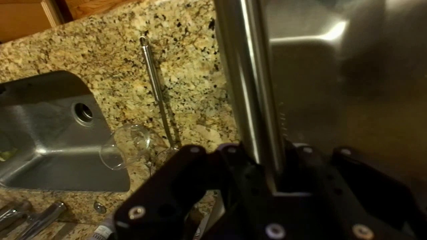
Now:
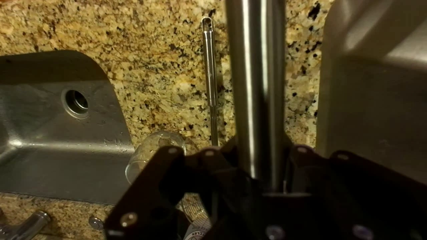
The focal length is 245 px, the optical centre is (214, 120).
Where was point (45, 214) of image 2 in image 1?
[62, 204]
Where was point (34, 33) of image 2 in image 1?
[35, 61]
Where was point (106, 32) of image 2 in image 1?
[81, 54]
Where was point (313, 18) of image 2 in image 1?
[212, 29]
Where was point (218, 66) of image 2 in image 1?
[159, 71]
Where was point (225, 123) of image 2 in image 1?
[173, 114]
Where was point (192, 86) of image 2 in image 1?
[145, 87]
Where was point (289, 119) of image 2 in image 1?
[217, 105]
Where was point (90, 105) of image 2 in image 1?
[94, 114]
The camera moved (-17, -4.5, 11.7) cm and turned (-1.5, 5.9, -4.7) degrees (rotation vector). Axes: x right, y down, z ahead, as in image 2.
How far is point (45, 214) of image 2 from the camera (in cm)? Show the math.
Match in image 1: (62, 204)
Lens distortion: small
Corrected for the turn = (62, 204) rotated by (1.5, -5.9, 4.7) degrees = (19, 188)
Parallax in x = 19 - 45 = -26 px
Pixels from centre = 19 - 214 = -195 px
Depth = (focal length · move right - pixels from centre · move ahead) / parallax = (245 · (-17) - (-195) · 11.7) / (-26) = (-4165 - (-2281.5)) / (-26) = -1883.5 / (-26) = 72.4 cm
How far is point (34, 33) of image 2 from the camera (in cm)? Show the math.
Match in image 1: (35, 61)
Lens distortion: small
Corrected for the turn = (35, 61) rotated by (1.5, -5.9, 4.7) degrees = (-2, 32)
Parallax in x = -2 - 34 = -36 px
Pixels from centre = -2 - 214 = -216 px
Depth = (focal length · move right - pixels from centre · move ahead) / parallax = (245 · (-17) - (-216) · 11.7) / (-36) = (-4165 - (-2527.2)) / (-36) = -1637.8 / (-36) = 45.5 cm
